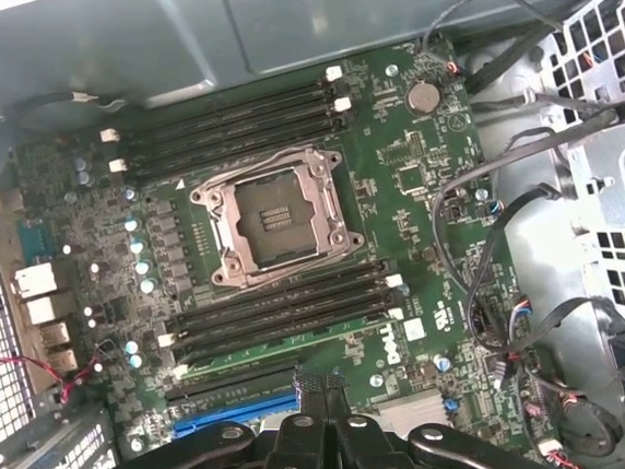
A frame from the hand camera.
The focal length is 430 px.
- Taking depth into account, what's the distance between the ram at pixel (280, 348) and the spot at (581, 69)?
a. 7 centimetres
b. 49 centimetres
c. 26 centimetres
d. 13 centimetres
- c. 26 centimetres
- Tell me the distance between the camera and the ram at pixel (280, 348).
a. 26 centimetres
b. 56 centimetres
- a. 26 centimetres
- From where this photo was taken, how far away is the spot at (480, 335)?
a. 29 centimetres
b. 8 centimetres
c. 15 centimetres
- a. 29 centimetres
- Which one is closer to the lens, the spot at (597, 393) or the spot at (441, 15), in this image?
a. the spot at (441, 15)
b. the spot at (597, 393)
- a. the spot at (441, 15)
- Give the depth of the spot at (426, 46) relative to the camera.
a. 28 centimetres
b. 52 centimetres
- a. 28 centimetres
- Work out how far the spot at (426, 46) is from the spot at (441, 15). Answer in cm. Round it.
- 2 centimetres
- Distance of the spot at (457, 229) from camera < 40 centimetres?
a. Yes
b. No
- a. Yes
